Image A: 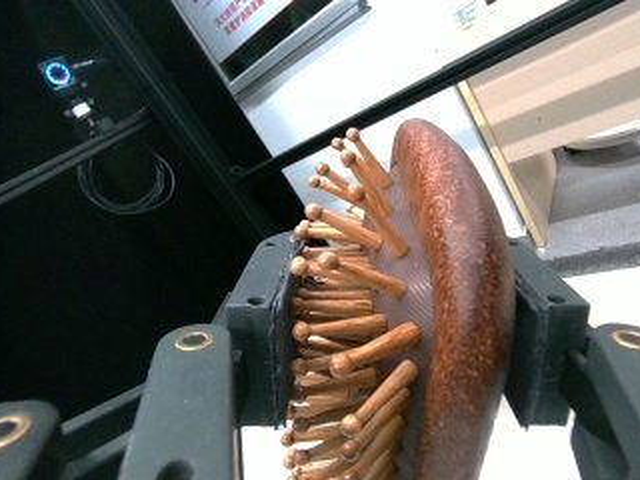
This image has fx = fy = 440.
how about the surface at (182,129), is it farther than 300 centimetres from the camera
nope
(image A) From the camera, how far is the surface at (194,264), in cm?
146 centimetres
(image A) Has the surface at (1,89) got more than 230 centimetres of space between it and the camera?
nope
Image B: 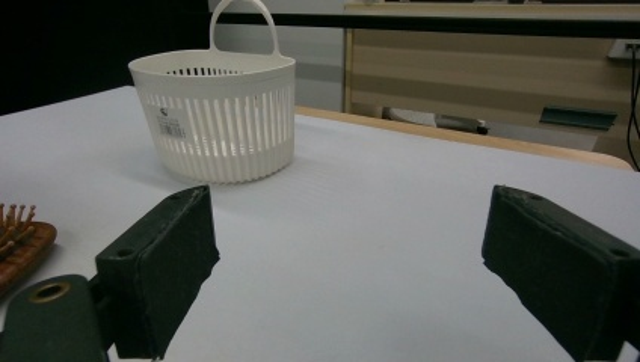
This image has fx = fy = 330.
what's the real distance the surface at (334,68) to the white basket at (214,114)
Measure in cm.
132 centimetres
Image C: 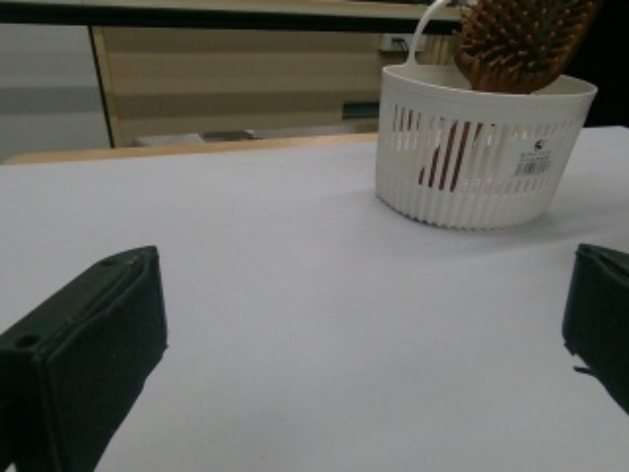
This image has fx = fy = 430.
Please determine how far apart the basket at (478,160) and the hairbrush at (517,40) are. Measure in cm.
10 centimetres
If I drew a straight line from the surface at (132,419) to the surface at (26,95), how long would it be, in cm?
134 centimetres
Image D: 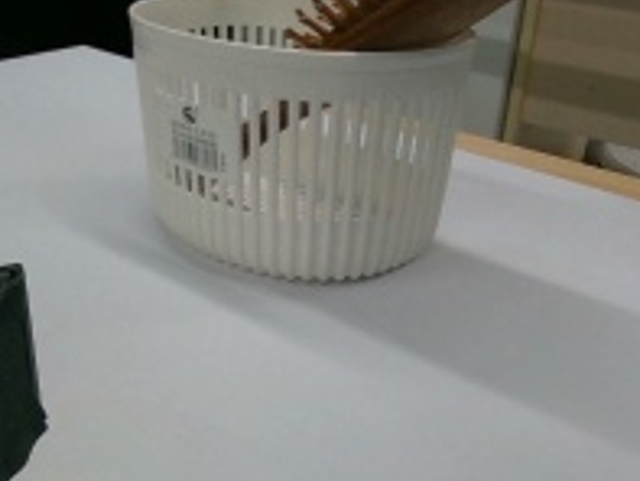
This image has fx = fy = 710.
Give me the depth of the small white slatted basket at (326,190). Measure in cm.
28 centimetres
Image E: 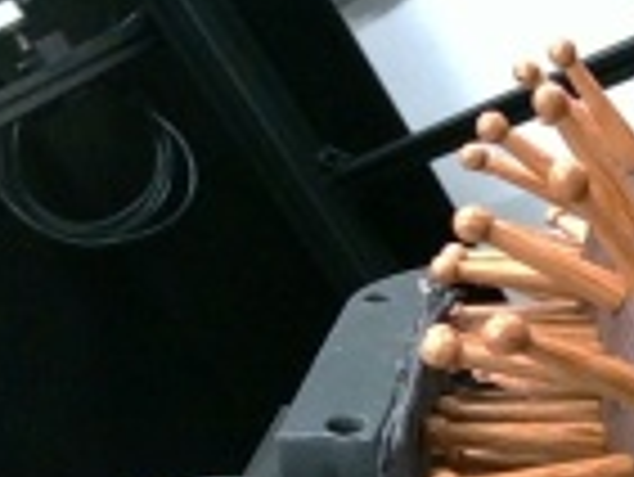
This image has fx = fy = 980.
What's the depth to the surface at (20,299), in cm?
140 centimetres
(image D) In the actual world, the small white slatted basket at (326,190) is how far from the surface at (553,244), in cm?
13 centimetres
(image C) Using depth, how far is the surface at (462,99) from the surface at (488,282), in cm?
12 centimetres
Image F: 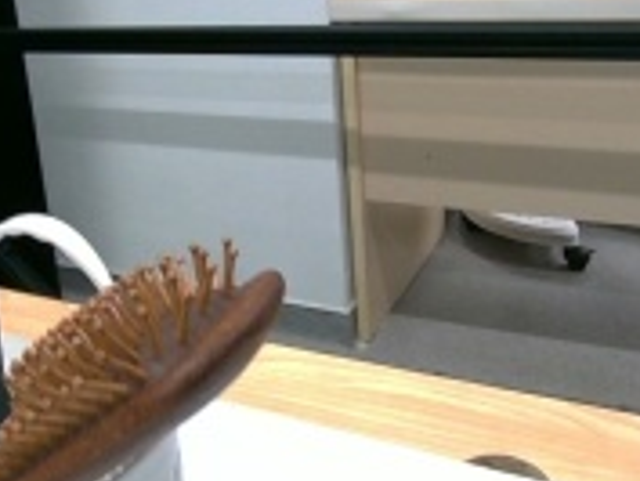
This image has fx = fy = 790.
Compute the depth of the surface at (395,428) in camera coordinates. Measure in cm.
45 centimetres
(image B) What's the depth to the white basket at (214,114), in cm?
27 centimetres
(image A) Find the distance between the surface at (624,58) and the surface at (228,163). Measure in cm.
114 centimetres
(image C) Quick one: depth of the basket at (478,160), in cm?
29 centimetres
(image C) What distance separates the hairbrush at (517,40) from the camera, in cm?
30 centimetres
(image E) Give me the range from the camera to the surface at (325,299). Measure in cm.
161 centimetres
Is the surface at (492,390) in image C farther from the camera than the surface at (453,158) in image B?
nope
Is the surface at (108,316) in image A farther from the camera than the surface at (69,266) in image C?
yep
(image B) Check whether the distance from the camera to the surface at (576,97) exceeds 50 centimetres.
yep
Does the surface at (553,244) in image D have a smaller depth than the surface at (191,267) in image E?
yep
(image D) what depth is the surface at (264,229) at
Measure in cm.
29 centimetres
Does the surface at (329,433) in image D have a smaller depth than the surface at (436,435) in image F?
yep
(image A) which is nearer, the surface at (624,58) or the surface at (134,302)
the surface at (624,58)
